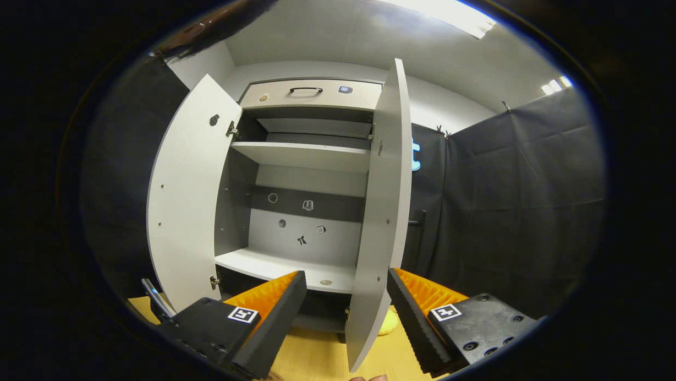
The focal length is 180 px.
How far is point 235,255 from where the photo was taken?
538 mm

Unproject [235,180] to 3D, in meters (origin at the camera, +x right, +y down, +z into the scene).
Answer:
(-0.377, -0.041, 0.572)

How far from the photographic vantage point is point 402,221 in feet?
0.63

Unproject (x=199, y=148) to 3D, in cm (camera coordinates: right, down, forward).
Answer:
(-35.6, -12.2, 33.9)

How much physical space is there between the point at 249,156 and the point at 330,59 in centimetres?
231.7

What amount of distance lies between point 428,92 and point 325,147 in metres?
2.12

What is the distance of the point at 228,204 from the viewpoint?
0.54 meters

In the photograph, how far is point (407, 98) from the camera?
0.22 m

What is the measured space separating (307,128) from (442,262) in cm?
118.3

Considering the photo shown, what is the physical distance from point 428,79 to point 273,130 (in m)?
2.53

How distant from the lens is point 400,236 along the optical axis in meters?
0.19

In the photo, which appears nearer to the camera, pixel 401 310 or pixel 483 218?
pixel 401 310

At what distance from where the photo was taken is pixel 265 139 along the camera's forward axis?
75.3 cm

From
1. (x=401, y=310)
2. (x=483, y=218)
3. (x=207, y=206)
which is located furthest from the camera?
(x=483, y=218)

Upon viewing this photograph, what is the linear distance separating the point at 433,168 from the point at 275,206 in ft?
3.49

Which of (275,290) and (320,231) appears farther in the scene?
(320,231)

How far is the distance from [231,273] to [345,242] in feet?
1.65

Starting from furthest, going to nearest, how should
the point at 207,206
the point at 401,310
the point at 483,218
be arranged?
the point at 483,218, the point at 207,206, the point at 401,310

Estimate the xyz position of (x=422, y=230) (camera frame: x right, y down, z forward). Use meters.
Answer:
(0.560, 0.301, 1.052)

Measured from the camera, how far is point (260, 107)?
1.643 feet

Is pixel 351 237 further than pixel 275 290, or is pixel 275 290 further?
pixel 351 237

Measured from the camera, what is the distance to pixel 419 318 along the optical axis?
0.06 meters

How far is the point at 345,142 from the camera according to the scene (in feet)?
2.48
